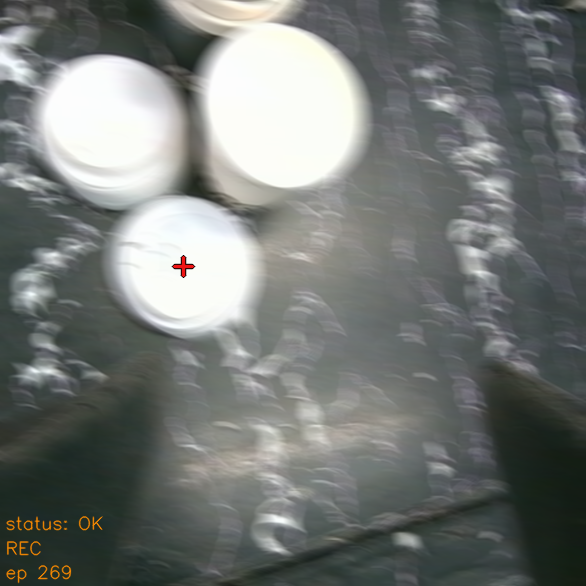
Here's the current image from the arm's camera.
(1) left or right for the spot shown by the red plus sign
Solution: left
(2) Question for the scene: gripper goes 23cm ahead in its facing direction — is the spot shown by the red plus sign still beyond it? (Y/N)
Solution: N
